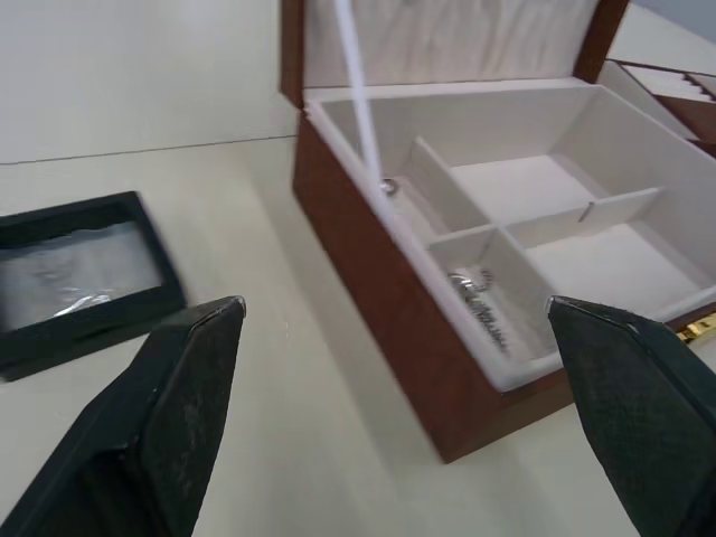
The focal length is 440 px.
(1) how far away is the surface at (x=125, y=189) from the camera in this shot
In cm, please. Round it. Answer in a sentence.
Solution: The range from the camera to the surface at (x=125, y=189) is 23 centimetres.
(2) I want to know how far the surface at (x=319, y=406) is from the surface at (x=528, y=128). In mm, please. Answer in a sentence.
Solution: As the crow flies, the surface at (x=319, y=406) to the surface at (x=528, y=128) is 238 millimetres.
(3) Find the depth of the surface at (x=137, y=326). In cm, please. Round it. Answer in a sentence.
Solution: The camera is separated from the surface at (x=137, y=326) by 17 centimetres.
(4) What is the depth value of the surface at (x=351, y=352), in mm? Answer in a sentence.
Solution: The estimated depth of the surface at (x=351, y=352) from the camera is 189 millimetres.
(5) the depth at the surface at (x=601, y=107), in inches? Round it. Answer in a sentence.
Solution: The surface at (x=601, y=107) is at a depth of 12 inches.
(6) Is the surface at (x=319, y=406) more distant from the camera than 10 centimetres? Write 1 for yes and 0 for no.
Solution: 1
